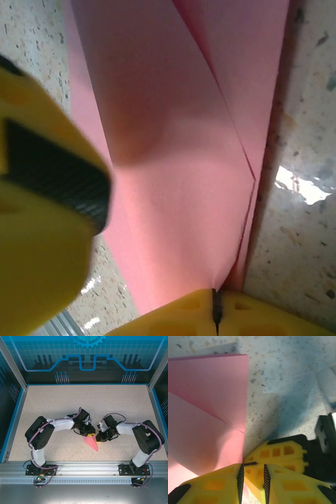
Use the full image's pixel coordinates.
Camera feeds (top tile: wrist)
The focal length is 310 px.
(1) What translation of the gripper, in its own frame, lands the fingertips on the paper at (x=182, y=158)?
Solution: Left: 10 mm, up: 44 mm, forward: 9 mm
